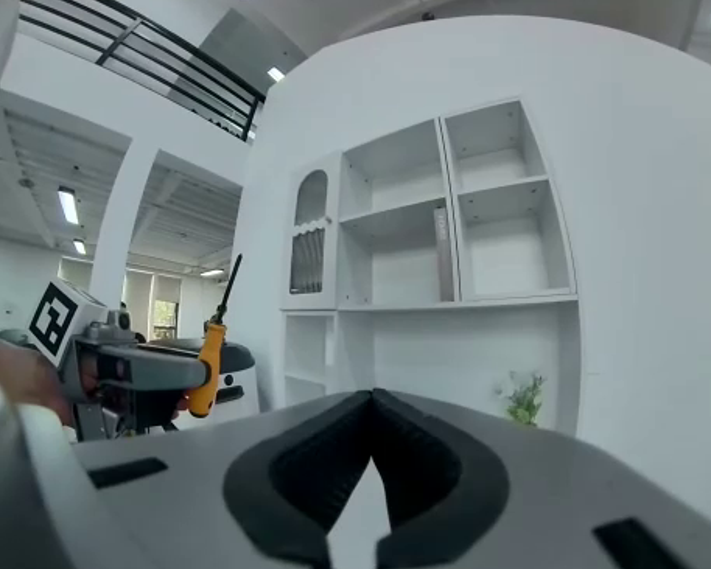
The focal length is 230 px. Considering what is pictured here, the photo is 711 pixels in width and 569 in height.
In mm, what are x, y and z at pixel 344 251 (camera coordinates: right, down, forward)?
(-40, -120, 834)

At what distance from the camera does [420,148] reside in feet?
2.664

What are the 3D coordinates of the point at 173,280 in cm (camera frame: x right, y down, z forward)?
(-518.6, -8.8, 583.8)

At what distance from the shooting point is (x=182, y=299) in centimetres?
570.9

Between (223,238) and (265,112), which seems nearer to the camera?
(265,112)

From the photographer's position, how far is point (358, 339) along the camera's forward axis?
2.813ft

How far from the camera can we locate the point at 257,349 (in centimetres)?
141.4

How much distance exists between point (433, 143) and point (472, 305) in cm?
63.4

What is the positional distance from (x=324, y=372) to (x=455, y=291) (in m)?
0.693

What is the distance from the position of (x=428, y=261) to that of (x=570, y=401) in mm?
640

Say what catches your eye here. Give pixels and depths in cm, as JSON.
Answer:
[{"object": "screwdriver", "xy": [210, 364], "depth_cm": 20.1}]

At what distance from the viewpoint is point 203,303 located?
592.2cm

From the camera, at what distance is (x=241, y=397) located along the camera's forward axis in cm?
108.2

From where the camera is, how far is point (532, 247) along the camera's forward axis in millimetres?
649

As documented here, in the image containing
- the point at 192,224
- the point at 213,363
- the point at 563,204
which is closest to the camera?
the point at 213,363

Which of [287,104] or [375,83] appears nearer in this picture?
[375,83]

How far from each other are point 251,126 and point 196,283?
5.261m

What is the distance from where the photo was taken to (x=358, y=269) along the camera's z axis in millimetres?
904
